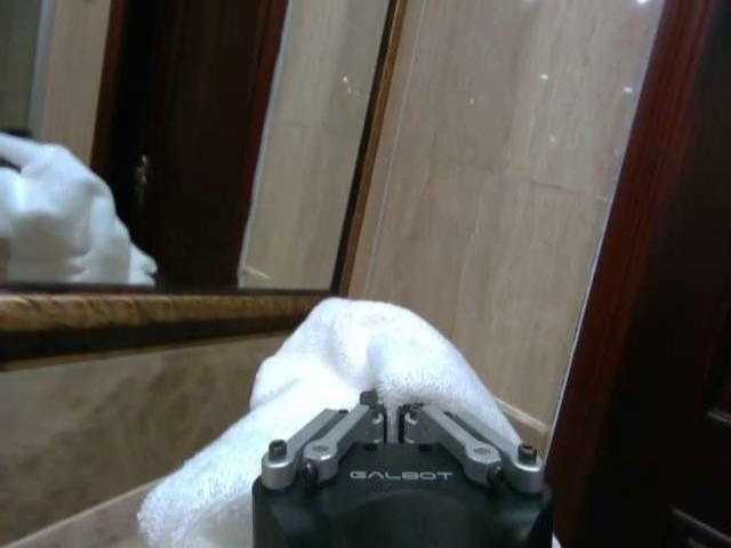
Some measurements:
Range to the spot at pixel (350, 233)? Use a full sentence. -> From the viewpoint of this photo, the spot at pixel (350, 233) is 618 mm away.
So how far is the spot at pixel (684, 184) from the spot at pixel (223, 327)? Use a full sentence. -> The distance separating the spot at pixel (684, 184) and the spot at pixel (223, 327) is roughly 709 mm.
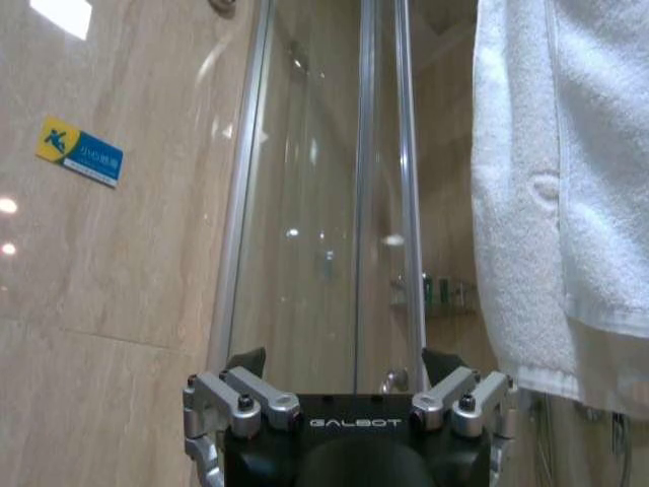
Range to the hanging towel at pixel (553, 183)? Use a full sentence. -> From the viewpoint of this photo, the hanging towel at pixel (553, 183) is 320 mm away.
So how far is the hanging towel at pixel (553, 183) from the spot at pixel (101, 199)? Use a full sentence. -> The distance separating the hanging towel at pixel (553, 183) and the spot at pixel (101, 199) is roughly 703 mm.
